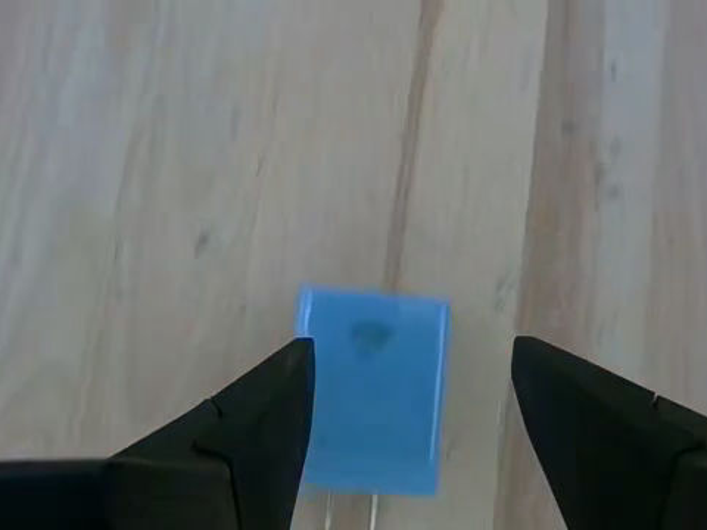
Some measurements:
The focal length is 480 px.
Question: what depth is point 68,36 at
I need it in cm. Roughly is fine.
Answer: 17 cm

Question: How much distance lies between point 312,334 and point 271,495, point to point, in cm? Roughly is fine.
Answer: 6 cm

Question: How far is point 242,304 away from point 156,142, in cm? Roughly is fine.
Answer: 7 cm

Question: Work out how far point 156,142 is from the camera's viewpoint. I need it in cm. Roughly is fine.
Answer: 17 cm

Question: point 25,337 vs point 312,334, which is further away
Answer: point 25,337

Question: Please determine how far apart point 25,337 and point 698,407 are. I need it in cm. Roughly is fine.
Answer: 24 cm

